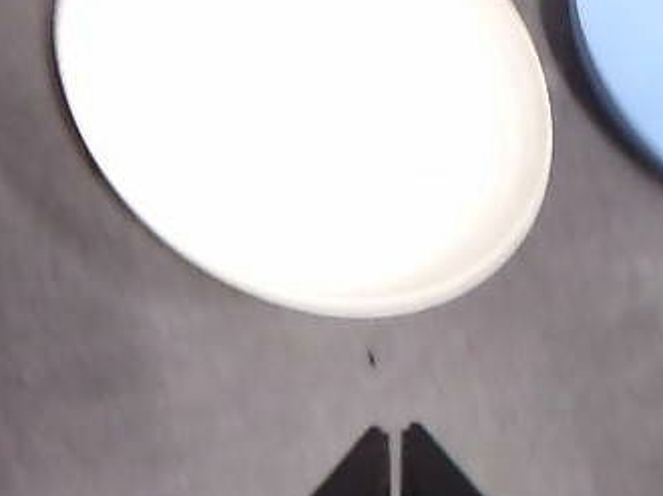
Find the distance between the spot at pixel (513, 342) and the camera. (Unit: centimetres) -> Approximately 37.2 cm.
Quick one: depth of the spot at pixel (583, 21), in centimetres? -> Around 42.5 cm.
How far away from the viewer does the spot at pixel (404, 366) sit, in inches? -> I'd say 13.8 in.
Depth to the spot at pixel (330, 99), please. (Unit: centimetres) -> About 37.7 cm.
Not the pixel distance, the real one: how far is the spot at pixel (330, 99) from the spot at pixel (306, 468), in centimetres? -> ~15.0 cm
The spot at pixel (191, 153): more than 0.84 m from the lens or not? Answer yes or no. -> no
